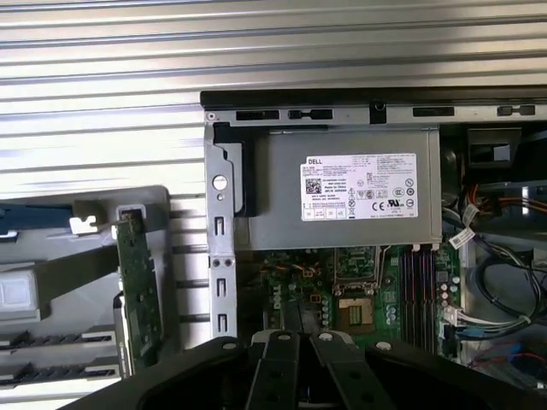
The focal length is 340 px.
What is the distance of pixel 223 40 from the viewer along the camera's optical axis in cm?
37.1

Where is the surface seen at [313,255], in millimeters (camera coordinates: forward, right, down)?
(360, 42, 50)

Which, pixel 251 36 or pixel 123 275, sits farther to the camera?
pixel 251 36

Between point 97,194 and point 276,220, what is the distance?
24.7 cm

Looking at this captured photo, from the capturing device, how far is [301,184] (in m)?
0.222

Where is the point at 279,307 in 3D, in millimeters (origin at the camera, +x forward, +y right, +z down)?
(364, 5, 106)

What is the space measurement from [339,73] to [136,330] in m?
0.335

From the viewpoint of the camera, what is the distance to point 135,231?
324mm

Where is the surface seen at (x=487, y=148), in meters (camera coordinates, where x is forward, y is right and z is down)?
(0.231, 0.148, -0.042)

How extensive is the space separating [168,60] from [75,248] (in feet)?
0.762

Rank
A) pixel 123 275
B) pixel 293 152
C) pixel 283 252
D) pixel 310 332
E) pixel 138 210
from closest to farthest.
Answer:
pixel 310 332 → pixel 293 152 → pixel 123 275 → pixel 138 210 → pixel 283 252

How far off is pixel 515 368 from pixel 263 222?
0.338 metres

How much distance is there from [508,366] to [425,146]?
11.67 inches

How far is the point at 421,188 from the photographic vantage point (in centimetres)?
22.3

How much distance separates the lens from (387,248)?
1.141 feet

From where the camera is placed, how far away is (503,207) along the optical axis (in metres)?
0.364

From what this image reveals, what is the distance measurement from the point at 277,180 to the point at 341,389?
0.506 ft

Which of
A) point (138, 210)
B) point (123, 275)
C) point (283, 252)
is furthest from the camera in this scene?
point (283, 252)

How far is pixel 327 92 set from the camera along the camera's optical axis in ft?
0.687

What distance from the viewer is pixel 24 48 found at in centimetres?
37.1

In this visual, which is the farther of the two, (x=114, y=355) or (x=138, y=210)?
(x=114, y=355)

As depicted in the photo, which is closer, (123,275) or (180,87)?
(123,275)

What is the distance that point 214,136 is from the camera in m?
0.208
